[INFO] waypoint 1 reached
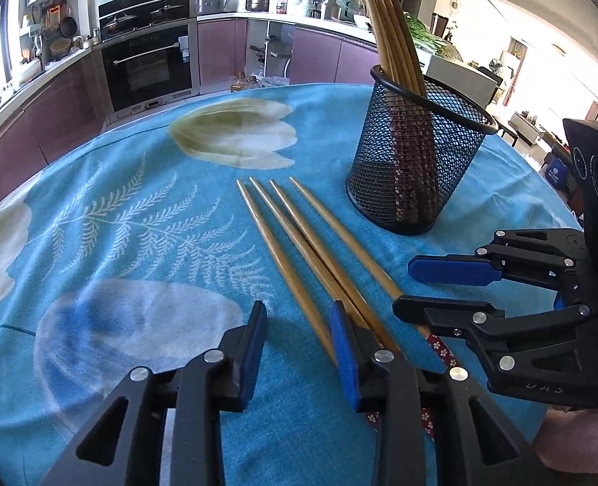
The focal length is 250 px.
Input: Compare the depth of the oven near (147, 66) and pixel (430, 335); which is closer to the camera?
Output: That would be pixel (430, 335).
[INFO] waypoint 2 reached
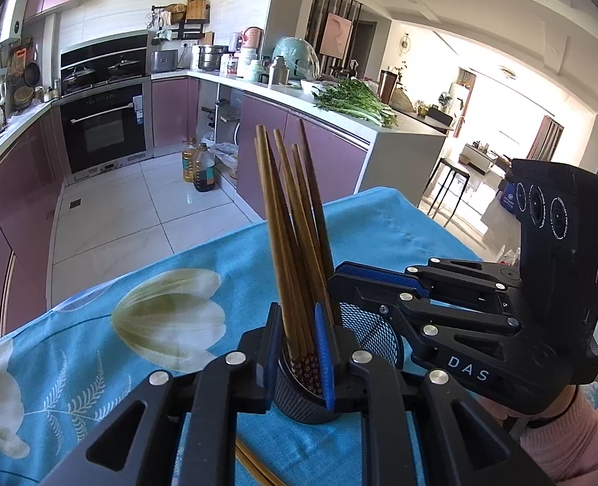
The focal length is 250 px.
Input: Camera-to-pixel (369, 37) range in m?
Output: Close to 2.943 metres.
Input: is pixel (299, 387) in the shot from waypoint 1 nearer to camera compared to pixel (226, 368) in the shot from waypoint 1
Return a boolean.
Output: False
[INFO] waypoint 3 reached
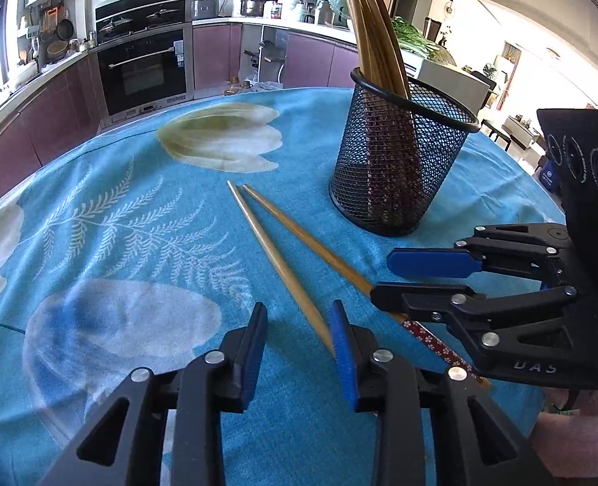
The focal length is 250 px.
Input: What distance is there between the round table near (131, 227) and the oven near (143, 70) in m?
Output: Somewhere around 2.204 metres.
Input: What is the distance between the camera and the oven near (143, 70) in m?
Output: Somewhere near 1.406 metres.
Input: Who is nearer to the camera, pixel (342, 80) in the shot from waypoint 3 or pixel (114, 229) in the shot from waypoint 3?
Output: Pixel (114, 229) in the shot from waypoint 3 sits closer.
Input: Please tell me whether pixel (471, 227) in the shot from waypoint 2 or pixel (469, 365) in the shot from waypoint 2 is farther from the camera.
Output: Pixel (471, 227) in the shot from waypoint 2 is further.
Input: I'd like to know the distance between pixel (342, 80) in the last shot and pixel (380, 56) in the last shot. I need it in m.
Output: Straight line: 0.883 metres.
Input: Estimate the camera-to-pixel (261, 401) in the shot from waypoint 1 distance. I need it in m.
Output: I'd estimate 0.103 metres.
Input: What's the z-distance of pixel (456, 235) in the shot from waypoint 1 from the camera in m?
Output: The depth is 0.185 metres.
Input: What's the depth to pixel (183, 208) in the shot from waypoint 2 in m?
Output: Estimated at 1.497 metres.
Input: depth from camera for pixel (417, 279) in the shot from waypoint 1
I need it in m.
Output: Somewhere near 0.153 metres.
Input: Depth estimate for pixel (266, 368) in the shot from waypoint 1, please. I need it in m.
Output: Depth: 0.114 metres.
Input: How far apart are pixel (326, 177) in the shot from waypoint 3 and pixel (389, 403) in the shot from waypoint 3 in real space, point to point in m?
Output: Around 0.178 metres.
